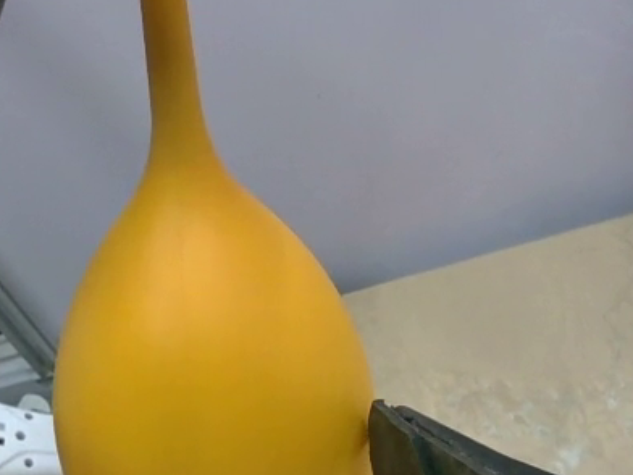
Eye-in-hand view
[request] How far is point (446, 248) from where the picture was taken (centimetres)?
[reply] Approx. 78.1 centimetres.
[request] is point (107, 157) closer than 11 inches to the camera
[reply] No.
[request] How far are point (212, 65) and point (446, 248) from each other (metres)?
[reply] Approx. 0.329 metres.
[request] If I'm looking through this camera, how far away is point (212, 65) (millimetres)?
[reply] Approx. 599 millimetres.
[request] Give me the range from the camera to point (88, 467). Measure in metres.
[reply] Approx. 0.131 metres.
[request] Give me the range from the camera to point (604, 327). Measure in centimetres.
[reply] Approx. 66.9 centimetres.
